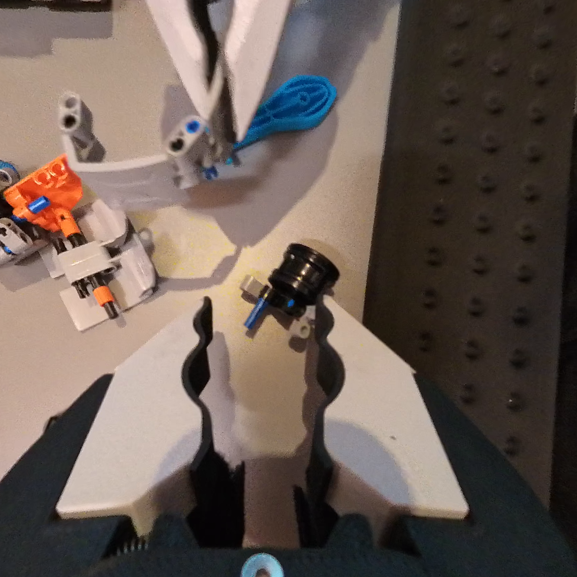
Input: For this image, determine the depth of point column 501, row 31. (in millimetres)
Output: It's roughly 215 mm from the lens.
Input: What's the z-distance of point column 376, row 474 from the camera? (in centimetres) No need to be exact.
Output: Its depth is about 6 cm.
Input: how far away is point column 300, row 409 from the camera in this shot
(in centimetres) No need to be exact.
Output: It's 18 cm away.
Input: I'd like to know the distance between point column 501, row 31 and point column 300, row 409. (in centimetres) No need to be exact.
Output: That's roughly 23 cm.
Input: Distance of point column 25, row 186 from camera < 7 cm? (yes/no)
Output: no
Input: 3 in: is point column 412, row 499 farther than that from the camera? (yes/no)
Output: no
